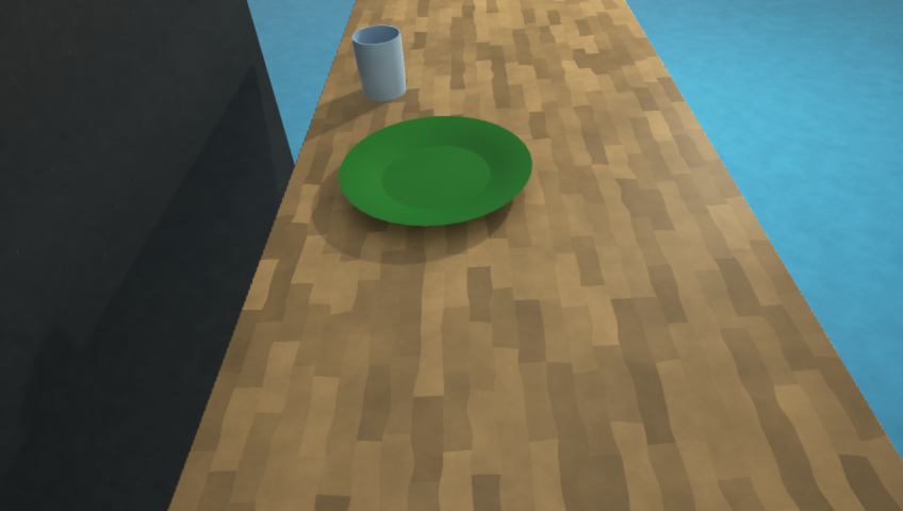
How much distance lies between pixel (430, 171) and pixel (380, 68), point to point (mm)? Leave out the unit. 212
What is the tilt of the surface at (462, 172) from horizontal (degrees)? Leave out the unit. 0
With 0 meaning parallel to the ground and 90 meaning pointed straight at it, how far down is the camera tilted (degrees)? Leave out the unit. 42
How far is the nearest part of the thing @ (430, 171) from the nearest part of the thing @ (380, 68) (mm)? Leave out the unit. 101
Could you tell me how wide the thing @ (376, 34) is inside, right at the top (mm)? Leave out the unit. 65
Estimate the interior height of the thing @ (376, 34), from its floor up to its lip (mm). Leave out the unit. 81
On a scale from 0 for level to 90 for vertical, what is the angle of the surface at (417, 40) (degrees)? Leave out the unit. 0
